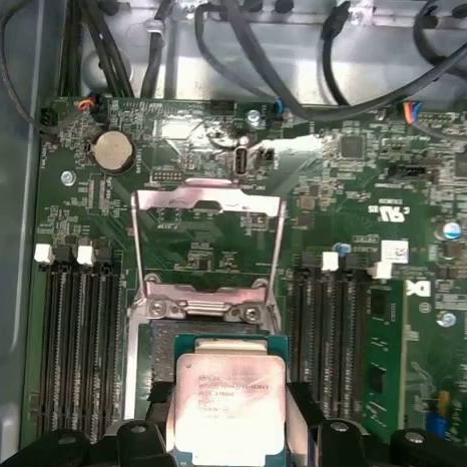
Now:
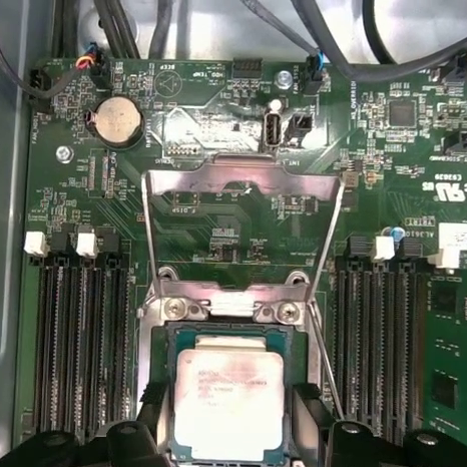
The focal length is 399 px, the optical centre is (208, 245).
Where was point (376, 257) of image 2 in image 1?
[323, 268]
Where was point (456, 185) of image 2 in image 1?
[397, 208]
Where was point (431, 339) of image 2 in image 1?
[369, 337]
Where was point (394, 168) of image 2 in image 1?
[345, 193]
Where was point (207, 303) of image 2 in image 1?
[185, 304]
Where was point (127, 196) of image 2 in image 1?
[120, 214]
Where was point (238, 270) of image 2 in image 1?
[211, 277]
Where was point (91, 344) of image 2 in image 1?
[88, 337]
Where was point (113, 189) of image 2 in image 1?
[109, 208]
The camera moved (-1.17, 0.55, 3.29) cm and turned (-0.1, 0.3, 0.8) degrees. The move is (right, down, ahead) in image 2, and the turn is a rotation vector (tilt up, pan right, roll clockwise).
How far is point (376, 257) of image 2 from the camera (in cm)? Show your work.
Same point in image 1: (323, 268)
Lens distortion: small
Corrected for the turn = (323, 268) rotated by (0.1, -0.3, -0.8) degrees = (321, 266)
Parallax in x = 321 − 376 = -55 px
Pixels from centre = 321 − 208 = 113 px
Depth = (focal length × move right − pixels from centre × move ahead) / parallax = (399 × (-1.17) − 113 × 3.29) / (-55) = (-466.83 − 371.77) / (-55) = -838.6 / (-55) = 15.2 cm
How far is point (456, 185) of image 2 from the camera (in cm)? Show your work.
Same point in image 1: (397, 208)
Lens distortion: small
Corrected for the turn = (397, 208) rotated by (0.1, -0.3, -0.8) degrees = (394, 205)
Parallax in x = 394 − 456 = -62 px
Pixels from centre = 394 − 208 = 186 px
Depth = (focal length × move right − pixels from centre × move ahead) / parallax = (399 × (-1.17) − 186 × 3.29) / (-62) = (-466.83 − 611.94) / (-62) = -1078.77 / (-62) = 17.4 cm
